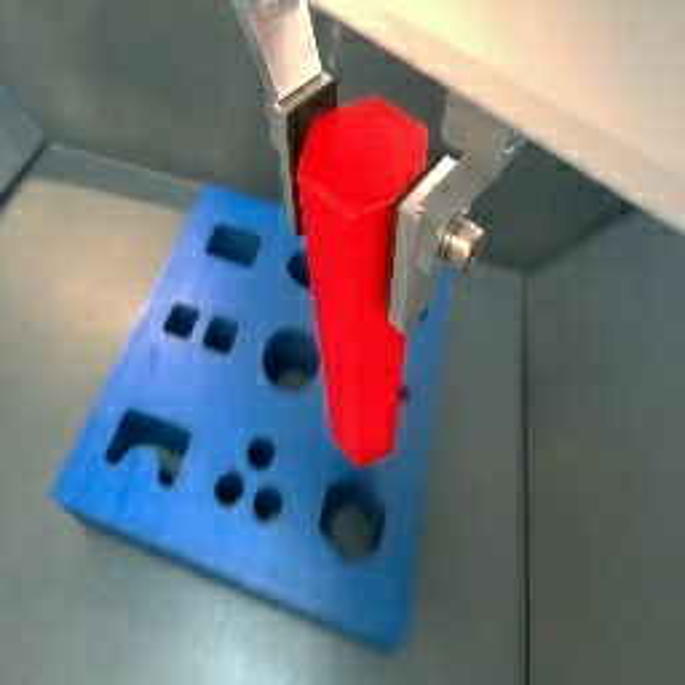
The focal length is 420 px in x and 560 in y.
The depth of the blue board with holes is 28.7 centimeters.
